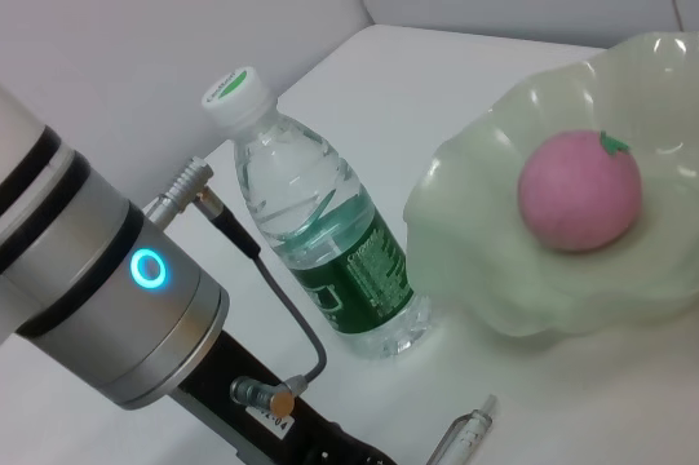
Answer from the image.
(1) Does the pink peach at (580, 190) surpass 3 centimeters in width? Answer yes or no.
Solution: yes
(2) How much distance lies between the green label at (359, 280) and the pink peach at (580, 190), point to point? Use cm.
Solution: 12.2 centimeters
